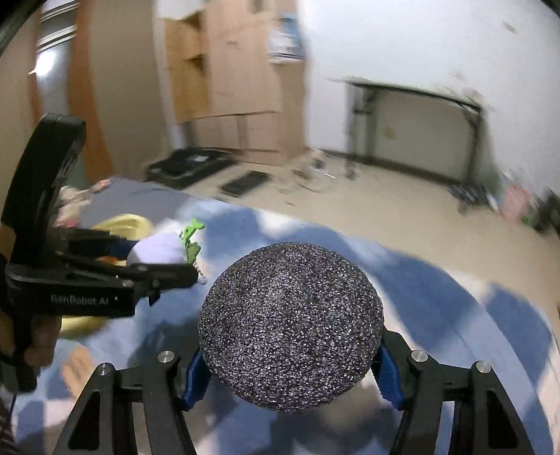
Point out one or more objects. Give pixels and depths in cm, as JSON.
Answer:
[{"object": "dark speckled ball", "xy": [291, 324], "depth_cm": 7.4}]

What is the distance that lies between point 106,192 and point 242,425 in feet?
3.001

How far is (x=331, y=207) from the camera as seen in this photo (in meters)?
1.364

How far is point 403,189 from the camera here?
1486 millimetres

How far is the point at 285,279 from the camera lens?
84 millimetres

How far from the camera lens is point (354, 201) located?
1.406m

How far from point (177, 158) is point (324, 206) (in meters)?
1.484

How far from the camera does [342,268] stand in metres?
0.087

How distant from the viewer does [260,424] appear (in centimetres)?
14.9

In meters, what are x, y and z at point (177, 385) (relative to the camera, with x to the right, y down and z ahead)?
(-0.036, 0.053, 0.063)

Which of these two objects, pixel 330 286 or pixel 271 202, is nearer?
pixel 330 286

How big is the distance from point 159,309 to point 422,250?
3.648ft

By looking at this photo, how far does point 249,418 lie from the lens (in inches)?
6.12

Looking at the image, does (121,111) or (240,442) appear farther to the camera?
(121,111)

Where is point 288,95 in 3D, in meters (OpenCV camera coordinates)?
(0.058, -1.084, 1.732)

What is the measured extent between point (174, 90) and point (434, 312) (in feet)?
8.537

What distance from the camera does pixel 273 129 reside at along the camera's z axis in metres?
1.815
